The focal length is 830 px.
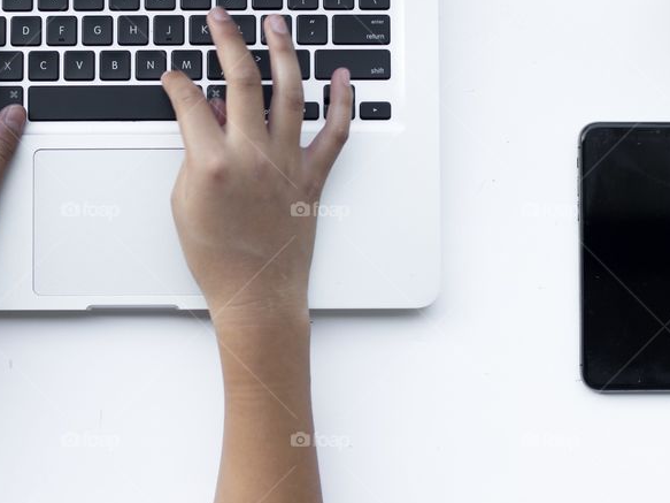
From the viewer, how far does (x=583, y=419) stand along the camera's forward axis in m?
0.63

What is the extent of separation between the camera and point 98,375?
61 centimetres

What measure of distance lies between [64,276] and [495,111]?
0.34 metres

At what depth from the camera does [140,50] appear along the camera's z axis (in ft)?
1.89

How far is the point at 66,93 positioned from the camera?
57 cm

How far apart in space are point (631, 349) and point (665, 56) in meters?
0.22

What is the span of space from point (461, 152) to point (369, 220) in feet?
0.33

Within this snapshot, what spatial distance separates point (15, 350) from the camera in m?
0.61

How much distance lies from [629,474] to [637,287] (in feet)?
0.46

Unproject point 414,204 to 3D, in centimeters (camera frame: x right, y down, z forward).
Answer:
(6, -3, 59)

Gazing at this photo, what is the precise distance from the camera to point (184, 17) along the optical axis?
0.58 meters

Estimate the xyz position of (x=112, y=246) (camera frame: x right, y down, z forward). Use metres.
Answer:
(-0.16, 0.00, 0.58)

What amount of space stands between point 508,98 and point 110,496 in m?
0.42

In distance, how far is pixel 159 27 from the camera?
577 millimetres

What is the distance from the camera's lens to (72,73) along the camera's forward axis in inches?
22.5

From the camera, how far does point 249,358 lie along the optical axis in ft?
1.89

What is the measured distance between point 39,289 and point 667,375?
1.52ft

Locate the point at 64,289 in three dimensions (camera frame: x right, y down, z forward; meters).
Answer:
(-0.19, 0.03, 0.58)
